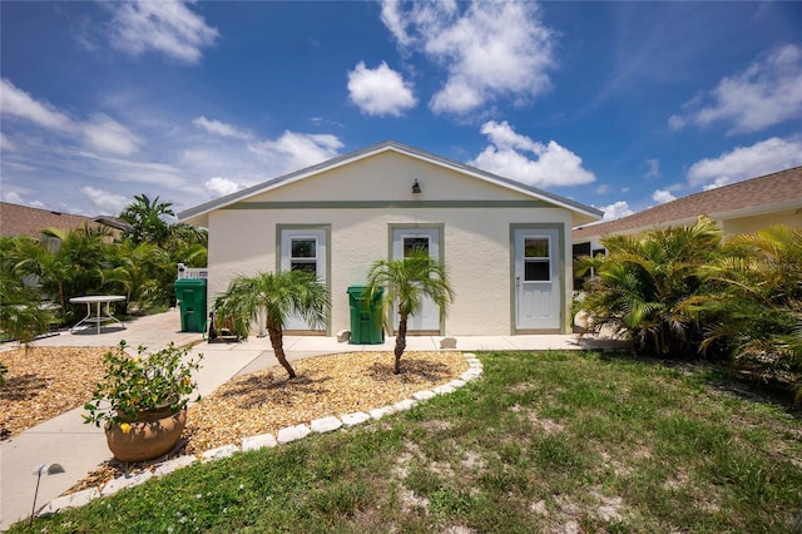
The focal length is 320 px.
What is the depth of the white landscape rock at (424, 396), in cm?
420.7
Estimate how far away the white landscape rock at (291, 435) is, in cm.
327.1
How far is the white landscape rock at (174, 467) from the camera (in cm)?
280.2
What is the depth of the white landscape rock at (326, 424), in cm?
344.1
